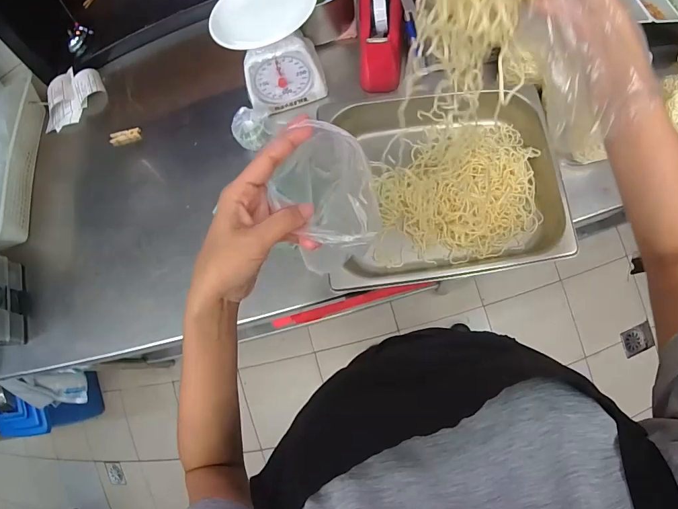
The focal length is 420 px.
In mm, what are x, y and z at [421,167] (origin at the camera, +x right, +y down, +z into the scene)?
(115, -123, 565)

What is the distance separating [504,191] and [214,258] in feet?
1.27

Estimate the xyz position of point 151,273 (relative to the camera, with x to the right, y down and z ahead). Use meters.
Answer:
(-0.314, 0.037, 0.633)

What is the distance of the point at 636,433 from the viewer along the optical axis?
186 millimetres

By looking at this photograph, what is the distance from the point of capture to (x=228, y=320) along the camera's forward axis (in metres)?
0.33

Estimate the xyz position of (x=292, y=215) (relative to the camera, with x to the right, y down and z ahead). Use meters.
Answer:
(-0.034, -0.028, 0.299)

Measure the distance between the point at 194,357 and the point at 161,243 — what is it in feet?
1.21

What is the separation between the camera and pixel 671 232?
9.38 inches

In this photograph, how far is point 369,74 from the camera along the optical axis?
57.3 centimetres

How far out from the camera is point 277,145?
31.0 centimetres

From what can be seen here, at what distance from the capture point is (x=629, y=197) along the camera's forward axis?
25.1 centimetres

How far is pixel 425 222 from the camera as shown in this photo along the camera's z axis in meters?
0.55

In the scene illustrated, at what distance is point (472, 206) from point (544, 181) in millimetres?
119

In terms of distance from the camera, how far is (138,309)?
2.076ft

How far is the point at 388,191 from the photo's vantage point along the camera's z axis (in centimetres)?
56.2
